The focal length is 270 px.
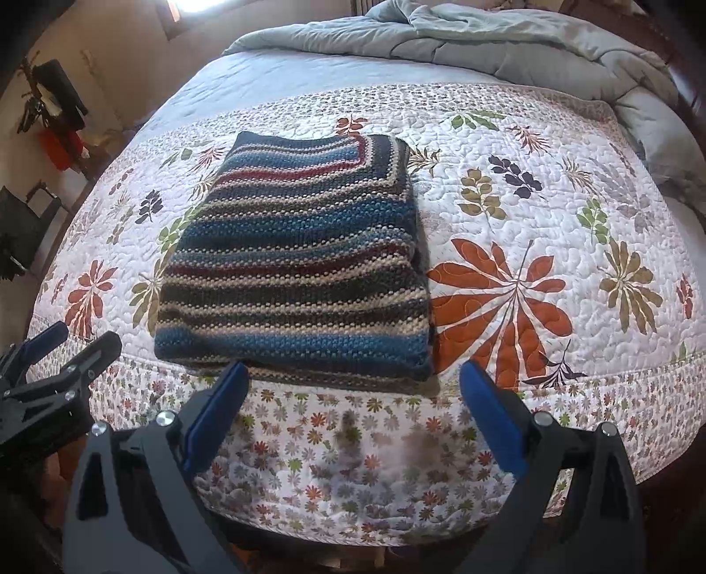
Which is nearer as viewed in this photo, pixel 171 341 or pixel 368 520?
pixel 368 520

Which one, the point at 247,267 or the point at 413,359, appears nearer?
the point at 413,359

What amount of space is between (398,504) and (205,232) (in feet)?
0.974

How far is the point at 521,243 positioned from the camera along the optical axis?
25.7 centimetres

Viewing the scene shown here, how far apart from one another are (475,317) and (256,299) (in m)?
0.194

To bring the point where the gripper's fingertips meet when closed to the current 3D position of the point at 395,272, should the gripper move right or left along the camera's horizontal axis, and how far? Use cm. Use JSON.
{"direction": "right", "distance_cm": 2.5}

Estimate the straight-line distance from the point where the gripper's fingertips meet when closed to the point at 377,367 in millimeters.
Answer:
55

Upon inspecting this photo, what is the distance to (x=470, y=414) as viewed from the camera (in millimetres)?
206

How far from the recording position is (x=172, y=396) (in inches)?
9.22

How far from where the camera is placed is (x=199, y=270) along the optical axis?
0.213m

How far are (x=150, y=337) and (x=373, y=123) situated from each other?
48.5 cm

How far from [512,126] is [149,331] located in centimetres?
66.7

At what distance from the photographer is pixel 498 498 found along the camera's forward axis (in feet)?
0.528

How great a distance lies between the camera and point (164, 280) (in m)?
0.214

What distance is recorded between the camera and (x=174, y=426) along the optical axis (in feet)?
0.198

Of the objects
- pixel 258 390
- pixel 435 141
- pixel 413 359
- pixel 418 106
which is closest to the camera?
pixel 413 359

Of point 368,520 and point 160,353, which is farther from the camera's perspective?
point 160,353

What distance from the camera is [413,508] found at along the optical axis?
17.2 centimetres

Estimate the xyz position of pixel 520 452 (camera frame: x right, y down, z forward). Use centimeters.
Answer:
(4.9, 4.8, 5.9)

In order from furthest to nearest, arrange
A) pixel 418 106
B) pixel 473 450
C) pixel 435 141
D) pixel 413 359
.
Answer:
pixel 418 106, pixel 435 141, pixel 473 450, pixel 413 359

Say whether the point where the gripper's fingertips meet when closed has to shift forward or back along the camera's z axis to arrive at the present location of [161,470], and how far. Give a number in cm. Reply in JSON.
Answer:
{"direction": "back", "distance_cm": 8.7}

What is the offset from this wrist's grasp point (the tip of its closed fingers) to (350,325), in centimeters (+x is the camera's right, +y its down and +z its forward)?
(-0.5, -1.2, 6.3)

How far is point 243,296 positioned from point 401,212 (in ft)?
0.464

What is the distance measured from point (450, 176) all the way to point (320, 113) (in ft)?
1.065

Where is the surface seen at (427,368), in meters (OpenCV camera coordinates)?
(0.046, 0.049, 0.164)

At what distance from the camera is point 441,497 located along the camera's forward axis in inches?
6.83

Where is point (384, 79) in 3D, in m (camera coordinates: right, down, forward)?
(0.075, -0.544, 0.538)
